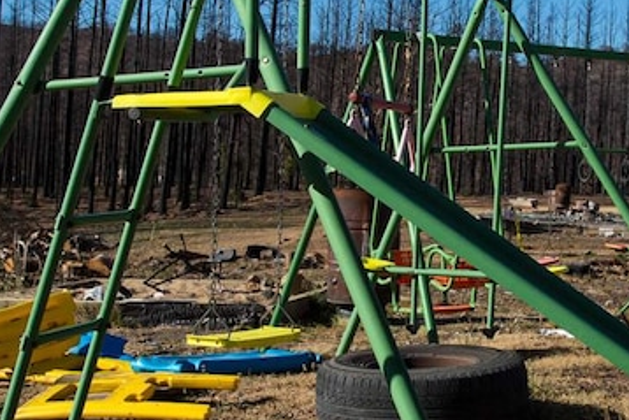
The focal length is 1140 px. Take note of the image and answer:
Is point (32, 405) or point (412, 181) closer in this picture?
point (412, 181)

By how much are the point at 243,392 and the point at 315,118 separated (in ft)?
16.0

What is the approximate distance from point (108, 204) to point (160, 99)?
33388mm

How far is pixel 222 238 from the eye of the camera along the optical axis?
23.5m

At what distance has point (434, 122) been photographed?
327 inches

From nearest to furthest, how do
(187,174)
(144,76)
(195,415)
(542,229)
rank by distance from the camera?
(144,76) → (195,415) → (542,229) → (187,174)

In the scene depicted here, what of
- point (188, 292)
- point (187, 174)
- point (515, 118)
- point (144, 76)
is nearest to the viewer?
point (144, 76)

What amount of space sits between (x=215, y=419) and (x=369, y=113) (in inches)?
130

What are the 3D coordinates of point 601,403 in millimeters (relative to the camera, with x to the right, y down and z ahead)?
(1805, 1219, 7065)

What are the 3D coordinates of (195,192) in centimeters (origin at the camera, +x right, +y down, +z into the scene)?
(-377, -57, 3752)

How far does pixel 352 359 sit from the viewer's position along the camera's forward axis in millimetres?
6952

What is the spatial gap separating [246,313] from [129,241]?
7.23 m

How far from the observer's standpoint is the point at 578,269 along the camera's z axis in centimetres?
1758

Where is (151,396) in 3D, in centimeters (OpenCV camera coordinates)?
(-104, 121, 759)

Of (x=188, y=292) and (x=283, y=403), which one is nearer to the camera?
(x=283, y=403)

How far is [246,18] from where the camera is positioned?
3.67 m

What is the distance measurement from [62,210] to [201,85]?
17695mm

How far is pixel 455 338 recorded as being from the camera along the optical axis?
1045 centimetres

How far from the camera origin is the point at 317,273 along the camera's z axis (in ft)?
53.3

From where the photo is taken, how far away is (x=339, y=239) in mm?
3703

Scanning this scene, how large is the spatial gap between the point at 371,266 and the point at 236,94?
4.47 meters

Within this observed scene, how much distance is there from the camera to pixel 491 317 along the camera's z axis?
946 centimetres

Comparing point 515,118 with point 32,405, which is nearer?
point 32,405
